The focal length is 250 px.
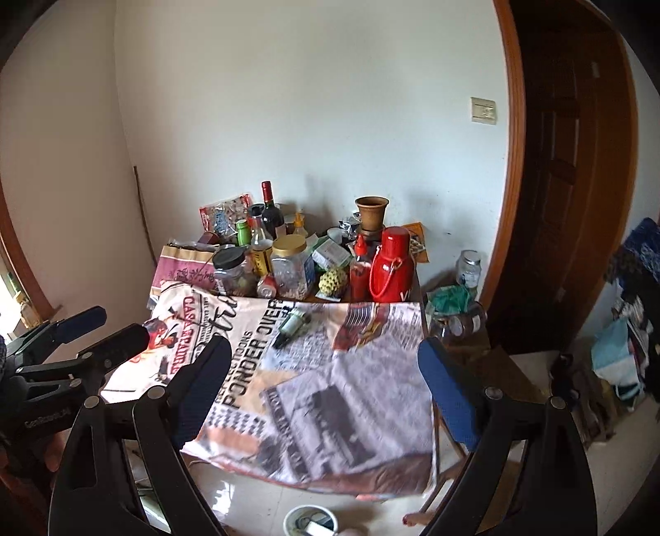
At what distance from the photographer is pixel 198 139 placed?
76.1 cm

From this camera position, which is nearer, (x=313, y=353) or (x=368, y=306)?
(x=313, y=353)

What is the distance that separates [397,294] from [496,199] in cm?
54.8

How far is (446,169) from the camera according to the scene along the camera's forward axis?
0.697 metres

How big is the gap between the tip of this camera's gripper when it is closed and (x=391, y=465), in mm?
331

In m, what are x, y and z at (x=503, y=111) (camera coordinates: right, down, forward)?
(0.571, -0.510, 0.526)

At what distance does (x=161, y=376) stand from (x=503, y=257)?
1.171m

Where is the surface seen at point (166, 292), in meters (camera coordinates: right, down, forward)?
(-0.461, 0.059, 0.650)

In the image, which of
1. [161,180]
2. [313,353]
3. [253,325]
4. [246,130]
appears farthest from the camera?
[161,180]

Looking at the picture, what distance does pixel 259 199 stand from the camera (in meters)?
0.869

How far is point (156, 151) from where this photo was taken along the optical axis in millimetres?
796

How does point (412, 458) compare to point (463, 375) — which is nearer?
point (463, 375)

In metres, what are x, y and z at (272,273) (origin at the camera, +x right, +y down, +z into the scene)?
(-0.141, 0.003, 0.705)

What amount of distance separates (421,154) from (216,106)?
0.706 m

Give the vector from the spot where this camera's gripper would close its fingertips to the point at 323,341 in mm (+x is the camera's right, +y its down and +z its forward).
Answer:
(2, 114, 417)

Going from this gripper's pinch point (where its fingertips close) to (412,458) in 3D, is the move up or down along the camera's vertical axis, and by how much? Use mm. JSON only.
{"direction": "down", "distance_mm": 256}

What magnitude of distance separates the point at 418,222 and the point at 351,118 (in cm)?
41.5

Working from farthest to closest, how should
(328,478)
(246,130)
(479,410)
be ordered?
(246,130), (328,478), (479,410)

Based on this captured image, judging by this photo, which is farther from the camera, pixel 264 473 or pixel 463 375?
pixel 264 473

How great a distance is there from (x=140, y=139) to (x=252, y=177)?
592 millimetres

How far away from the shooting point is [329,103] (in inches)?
25.55

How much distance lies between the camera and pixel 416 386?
1.373 feet

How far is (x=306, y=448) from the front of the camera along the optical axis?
344mm

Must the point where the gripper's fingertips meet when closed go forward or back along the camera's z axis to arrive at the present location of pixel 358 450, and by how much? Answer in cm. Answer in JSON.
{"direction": "forward", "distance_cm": 20.3}

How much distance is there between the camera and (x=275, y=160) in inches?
30.73

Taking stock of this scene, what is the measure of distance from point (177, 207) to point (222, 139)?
1.213ft

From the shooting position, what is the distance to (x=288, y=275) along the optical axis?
2.125 feet
